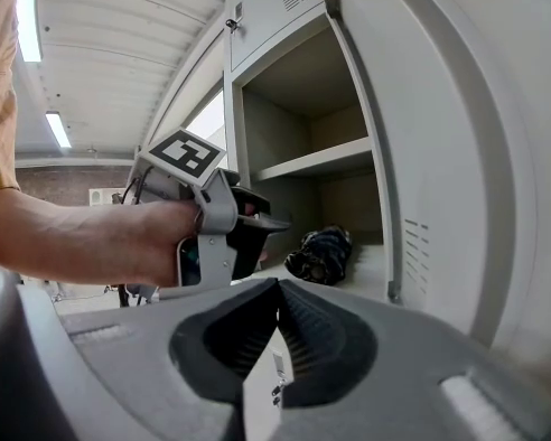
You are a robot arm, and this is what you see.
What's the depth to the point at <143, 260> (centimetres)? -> 11 centimetres
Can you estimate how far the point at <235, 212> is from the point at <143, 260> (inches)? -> 3 inches
